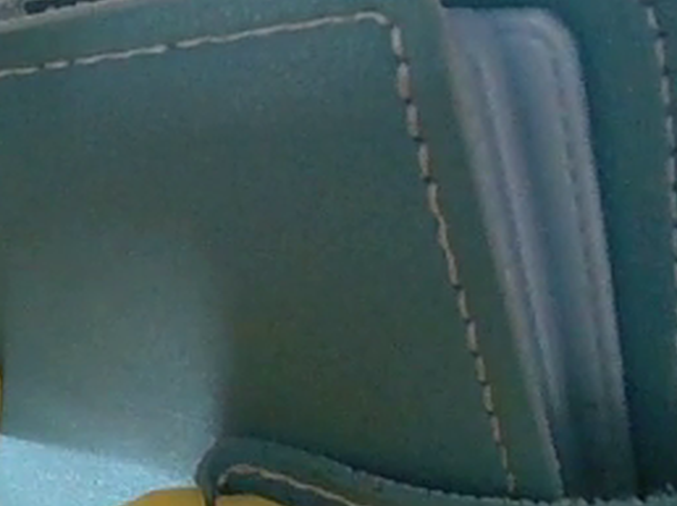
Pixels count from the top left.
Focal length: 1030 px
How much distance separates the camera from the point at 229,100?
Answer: ~7.1 cm
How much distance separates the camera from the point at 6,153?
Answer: ~8.1 cm
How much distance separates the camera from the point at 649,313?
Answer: ~8.0 cm
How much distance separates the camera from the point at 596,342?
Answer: ~7.9 cm
